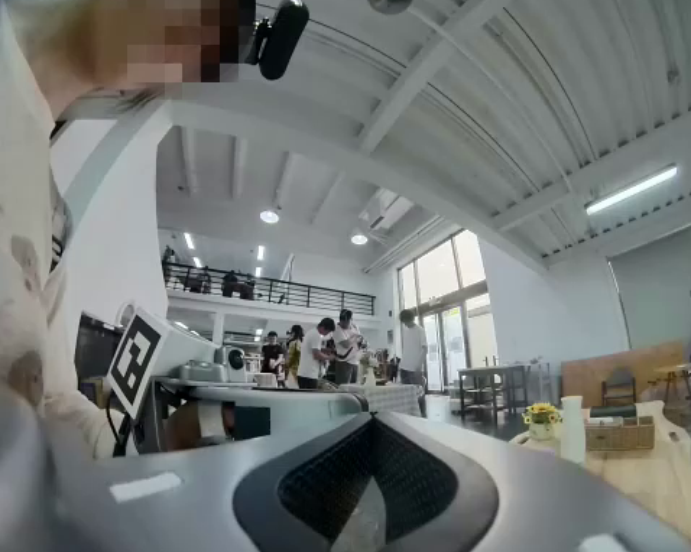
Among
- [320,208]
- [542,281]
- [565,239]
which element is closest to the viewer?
[565,239]

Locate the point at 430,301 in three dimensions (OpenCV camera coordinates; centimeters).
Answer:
(254.3, 73.2, 623.6)

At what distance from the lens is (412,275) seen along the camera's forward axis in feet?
24.009

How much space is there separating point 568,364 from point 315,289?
7.328 m

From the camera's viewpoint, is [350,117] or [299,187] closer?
[350,117]

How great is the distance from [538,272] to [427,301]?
352.6 cm

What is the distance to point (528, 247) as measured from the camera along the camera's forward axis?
109.61 inches

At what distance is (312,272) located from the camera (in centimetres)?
814.7

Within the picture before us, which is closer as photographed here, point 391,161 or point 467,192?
point 391,161

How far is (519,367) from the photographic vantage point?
2477 millimetres

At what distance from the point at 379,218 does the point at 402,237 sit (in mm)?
1363

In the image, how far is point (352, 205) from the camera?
706.0cm

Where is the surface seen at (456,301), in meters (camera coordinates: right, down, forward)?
(2.930, 0.626, 5.314)

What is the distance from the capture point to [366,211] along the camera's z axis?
257.60 inches

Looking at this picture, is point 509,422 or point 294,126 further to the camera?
point 509,422

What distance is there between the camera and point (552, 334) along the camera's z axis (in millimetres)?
2700

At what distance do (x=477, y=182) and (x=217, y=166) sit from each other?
6.908 meters

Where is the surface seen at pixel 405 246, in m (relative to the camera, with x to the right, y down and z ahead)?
(1.932, -0.997, 6.976)

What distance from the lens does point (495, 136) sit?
4.890 ft

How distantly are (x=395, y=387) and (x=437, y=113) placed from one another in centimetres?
250.5

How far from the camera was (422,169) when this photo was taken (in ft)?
6.333

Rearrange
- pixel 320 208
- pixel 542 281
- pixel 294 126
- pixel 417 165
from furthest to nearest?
pixel 320 208 → pixel 542 281 → pixel 417 165 → pixel 294 126

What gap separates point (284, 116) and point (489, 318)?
514.4 cm
